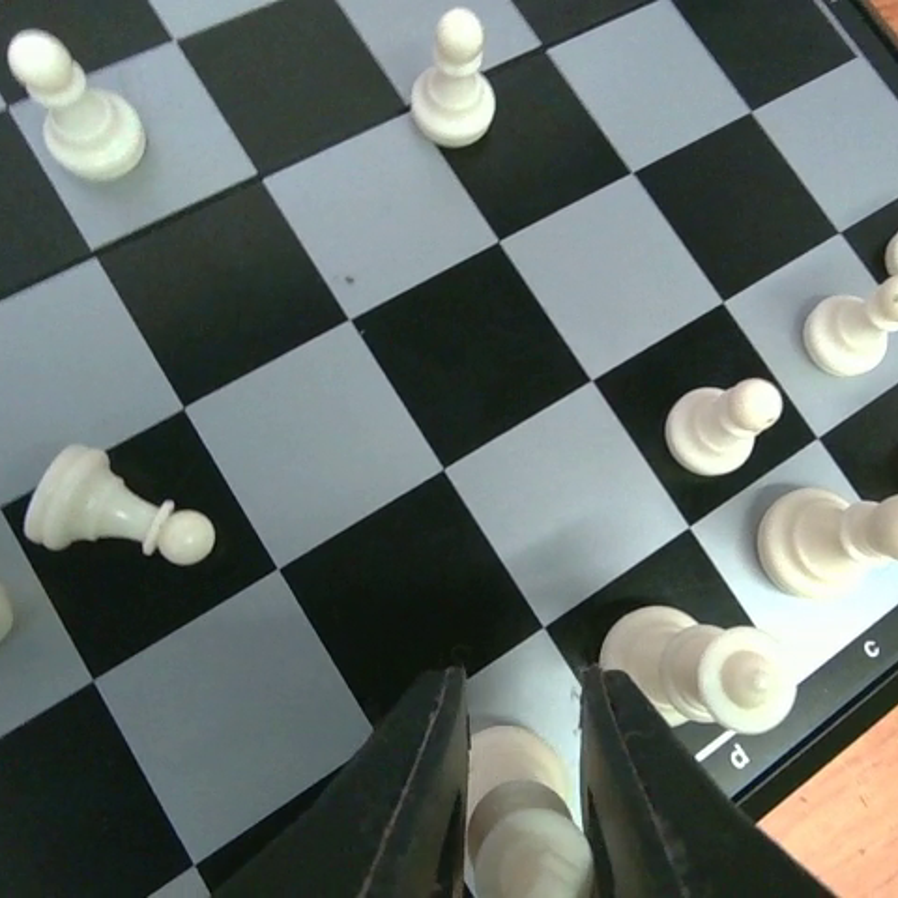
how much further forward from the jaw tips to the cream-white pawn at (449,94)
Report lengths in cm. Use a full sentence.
Along where the gripper points, the separation between its tips and the cream-white pawn at (449,94) is 7.3 centimetres.

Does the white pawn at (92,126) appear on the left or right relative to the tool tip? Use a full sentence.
The white pawn at (92,126) is positioned to the gripper's left.

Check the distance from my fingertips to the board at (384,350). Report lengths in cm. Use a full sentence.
The board at (384,350) is located 6.7 centimetres from the end effector's fingertips.

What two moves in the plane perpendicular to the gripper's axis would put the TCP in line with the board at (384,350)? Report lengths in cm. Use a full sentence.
Aligning the claw with the board at (384,350) in the gripper's own frame takes 2.5 centimetres to the left and 3.3 centimetres up.

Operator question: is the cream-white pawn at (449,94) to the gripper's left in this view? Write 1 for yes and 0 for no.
1

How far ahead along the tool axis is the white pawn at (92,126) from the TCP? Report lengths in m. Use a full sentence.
The along-axis distance from the fingertips to the white pawn at (92,126) works out to 0.059 metres.

